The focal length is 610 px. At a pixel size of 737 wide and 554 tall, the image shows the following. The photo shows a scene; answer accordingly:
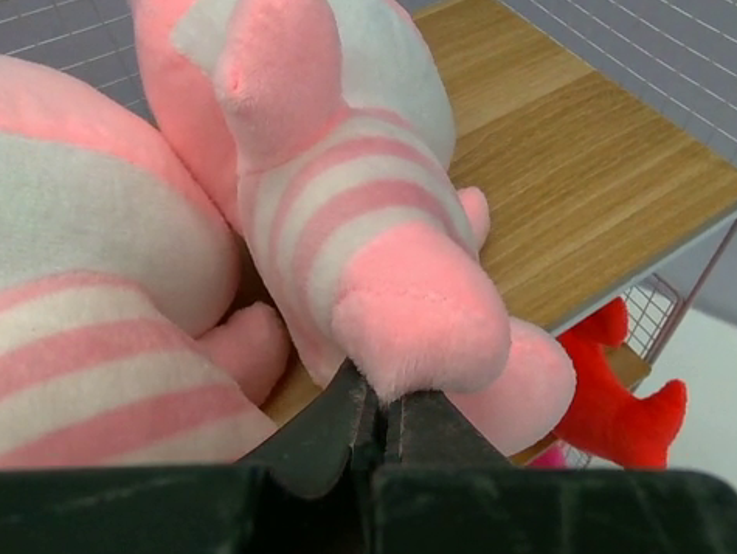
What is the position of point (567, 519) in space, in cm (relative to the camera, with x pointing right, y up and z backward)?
(1.1, -1.3, -3.1)

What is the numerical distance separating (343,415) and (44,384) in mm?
66

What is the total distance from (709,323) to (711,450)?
0.155 metres

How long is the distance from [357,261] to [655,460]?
226 millimetres

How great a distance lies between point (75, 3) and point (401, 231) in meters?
0.194

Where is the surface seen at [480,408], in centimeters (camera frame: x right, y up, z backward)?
(2.6, -3.1, -13.9)

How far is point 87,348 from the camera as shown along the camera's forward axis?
131mm

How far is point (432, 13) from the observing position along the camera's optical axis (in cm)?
32.1

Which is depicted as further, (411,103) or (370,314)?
(411,103)

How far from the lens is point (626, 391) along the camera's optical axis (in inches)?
11.58

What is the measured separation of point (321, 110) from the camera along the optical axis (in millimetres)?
146

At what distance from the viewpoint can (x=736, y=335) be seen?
0.649m

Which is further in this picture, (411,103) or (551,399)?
(411,103)

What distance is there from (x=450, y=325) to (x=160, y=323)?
76mm

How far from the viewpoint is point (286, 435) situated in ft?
0.295

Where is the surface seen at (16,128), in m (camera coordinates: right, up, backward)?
(-0.081, 0.034, -0.146)

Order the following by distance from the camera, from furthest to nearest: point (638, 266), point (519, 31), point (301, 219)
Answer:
point (519, 31), point (638, 266), point (301, 219)

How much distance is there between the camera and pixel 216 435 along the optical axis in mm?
138

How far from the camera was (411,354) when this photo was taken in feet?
0.349

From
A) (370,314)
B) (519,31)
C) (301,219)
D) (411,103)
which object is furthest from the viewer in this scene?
(519,31)

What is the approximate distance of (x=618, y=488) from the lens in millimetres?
32

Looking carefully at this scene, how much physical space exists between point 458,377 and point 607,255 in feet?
0.444

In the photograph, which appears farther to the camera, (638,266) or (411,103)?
(638,266)
